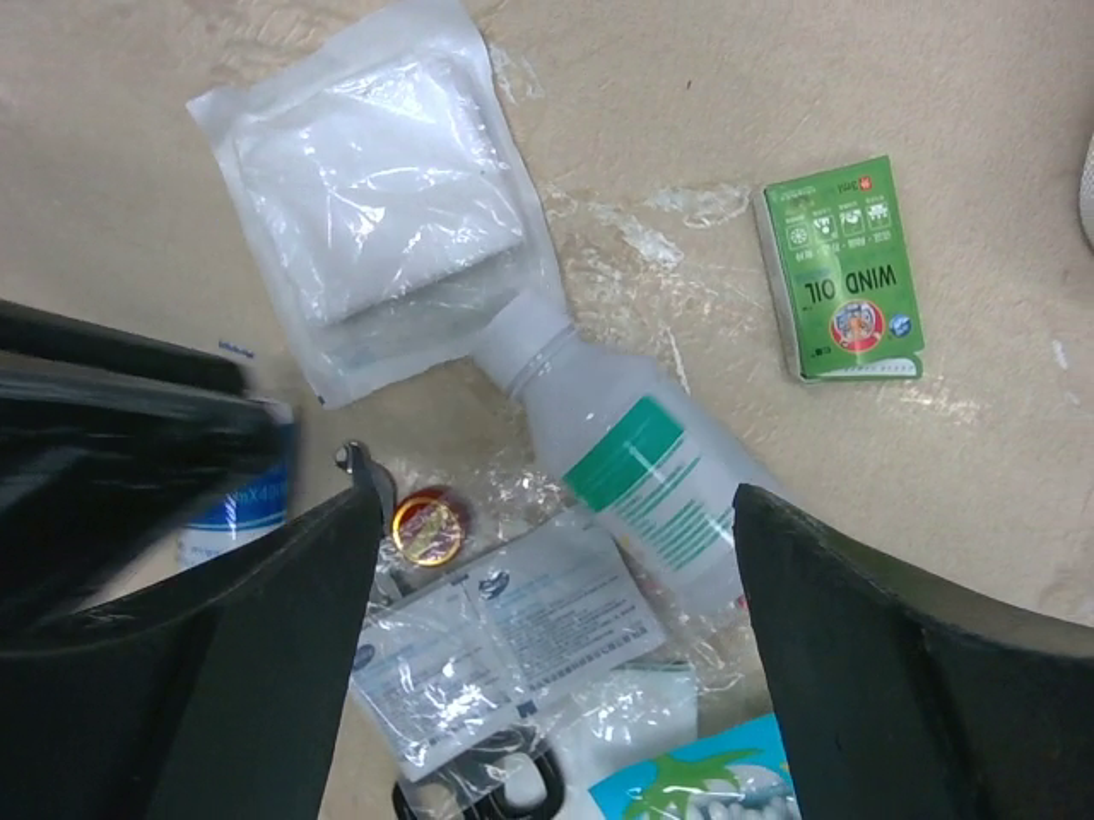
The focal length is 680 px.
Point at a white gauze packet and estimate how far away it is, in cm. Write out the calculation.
Position in the image: (388, 209)
Endpoints: (324, 47), (457, 358)
Span in pixels = sqrt((457 - 324)^2 + (358 - 47)^2) = 338 px
Physical span: about 10.7 cm
Distance = focal length * physical span / span in pixels = 680 * 10.7 / 338 = 21.5 cm
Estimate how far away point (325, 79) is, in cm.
21.3
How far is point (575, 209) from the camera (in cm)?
21.4
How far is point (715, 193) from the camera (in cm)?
20.9
